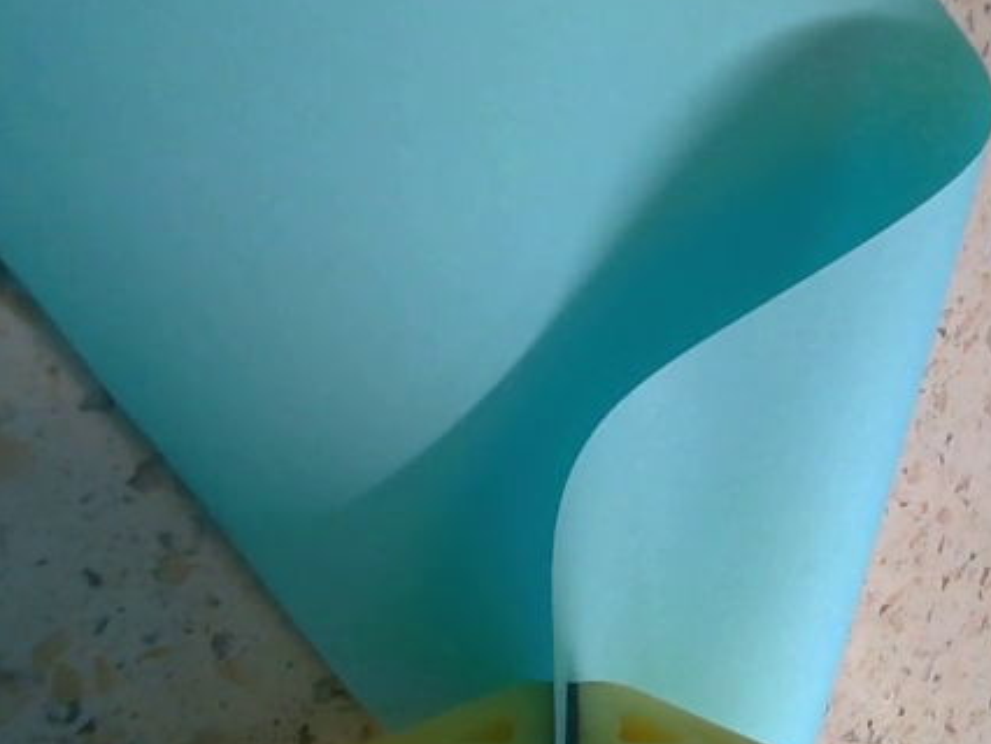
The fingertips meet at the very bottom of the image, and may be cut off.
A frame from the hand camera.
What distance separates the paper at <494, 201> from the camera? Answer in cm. 8.6 centimeters
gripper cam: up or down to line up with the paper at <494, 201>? up
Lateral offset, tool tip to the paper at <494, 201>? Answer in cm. 0.7 centimeters to the left
